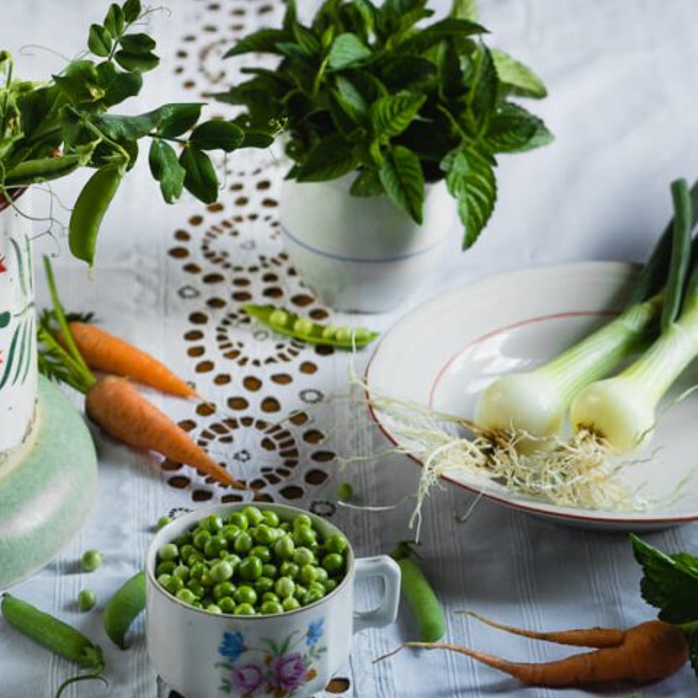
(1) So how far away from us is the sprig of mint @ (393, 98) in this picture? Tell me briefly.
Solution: Roughly 1.21m.
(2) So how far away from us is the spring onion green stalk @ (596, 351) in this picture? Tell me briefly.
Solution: Maybe 1.22m.
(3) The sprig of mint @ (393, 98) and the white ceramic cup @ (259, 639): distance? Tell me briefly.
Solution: Straight line: 0.31m.
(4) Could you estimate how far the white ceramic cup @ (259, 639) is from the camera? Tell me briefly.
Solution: About 1.03m.
